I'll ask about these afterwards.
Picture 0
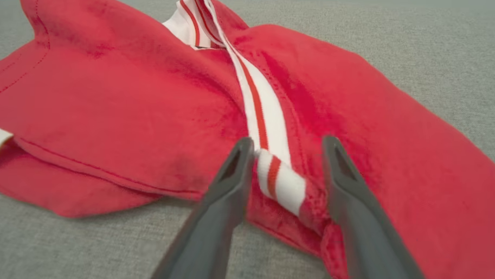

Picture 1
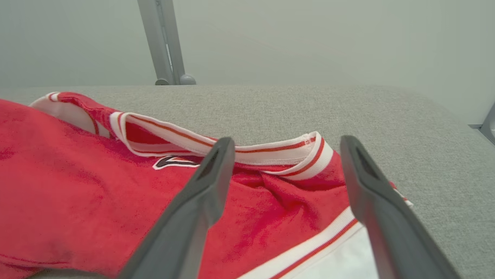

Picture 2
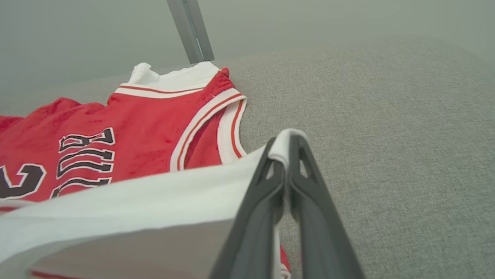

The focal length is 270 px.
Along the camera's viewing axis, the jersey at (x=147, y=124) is 302 mm out.
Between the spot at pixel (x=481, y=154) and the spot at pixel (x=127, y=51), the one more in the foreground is the spot at pixel (x=481, y=154).
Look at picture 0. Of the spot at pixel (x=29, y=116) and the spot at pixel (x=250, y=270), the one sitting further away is the spot at pixel (x=29, y=116).
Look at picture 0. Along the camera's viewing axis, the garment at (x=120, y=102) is 169 mm out.
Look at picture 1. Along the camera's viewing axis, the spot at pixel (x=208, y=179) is 89 mm out.
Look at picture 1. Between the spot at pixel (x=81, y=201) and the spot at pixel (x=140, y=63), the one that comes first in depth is the spot at pixel (x=81, y=201).
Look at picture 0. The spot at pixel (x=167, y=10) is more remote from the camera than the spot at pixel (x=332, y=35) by 60 mm.
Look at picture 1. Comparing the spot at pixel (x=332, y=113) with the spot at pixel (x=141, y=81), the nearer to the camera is the spot at pixel (x=332, y=113).
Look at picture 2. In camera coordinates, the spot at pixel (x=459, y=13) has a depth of 627 mm.
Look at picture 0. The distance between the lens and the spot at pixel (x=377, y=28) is 228 mm.
